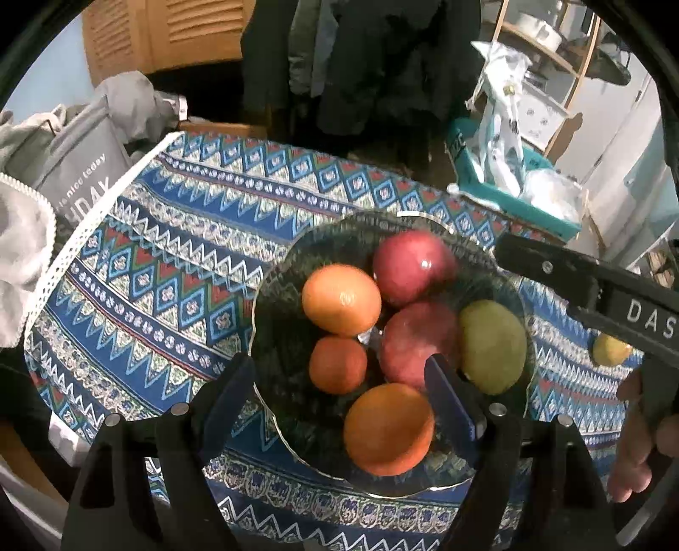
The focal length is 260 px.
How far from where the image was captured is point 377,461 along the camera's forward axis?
131mm

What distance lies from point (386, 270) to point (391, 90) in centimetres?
46.5

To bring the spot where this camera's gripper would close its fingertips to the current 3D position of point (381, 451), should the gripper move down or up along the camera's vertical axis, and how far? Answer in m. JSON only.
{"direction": "down", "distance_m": 0.064}

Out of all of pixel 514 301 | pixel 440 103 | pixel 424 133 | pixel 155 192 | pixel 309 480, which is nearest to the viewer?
pixel 309 480

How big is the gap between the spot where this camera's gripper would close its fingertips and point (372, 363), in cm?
8.3

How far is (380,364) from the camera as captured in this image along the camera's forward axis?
185 millimetres

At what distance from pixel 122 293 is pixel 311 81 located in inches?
18.44

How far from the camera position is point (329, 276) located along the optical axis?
194 mm

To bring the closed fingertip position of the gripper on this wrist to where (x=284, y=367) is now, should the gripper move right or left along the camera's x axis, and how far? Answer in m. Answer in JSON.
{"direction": "left", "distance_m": 0.044}

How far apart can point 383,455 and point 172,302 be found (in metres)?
0.224

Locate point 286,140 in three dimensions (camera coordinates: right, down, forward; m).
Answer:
(-0.154, -0.437, 0.687)

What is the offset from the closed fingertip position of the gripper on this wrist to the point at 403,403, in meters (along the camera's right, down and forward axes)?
(0.042, 0.040, 0.019)

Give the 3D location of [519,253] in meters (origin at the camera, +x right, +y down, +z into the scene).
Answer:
(0.083, -0.015, 0.098)

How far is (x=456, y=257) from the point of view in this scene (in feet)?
0.785

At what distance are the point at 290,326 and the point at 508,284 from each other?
208 mm

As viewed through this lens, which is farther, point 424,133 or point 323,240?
point 424,133

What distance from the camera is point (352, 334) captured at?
197 mm

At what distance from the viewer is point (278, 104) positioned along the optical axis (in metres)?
0.431

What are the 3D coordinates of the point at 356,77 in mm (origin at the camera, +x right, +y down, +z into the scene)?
(31, -355, 338)

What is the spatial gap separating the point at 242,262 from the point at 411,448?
22.2 centimetres

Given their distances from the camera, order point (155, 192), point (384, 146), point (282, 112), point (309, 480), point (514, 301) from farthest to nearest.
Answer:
point (384, 146) → point (282, 112) → point (155, 192) → point (514, 301) → point (309, 480)

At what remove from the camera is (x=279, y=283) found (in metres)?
0.200

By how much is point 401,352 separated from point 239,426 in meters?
0.137

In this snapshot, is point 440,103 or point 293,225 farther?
point 440,103

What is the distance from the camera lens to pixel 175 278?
229mm

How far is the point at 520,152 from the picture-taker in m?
0.382

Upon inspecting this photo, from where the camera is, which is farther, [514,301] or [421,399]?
[514,301]
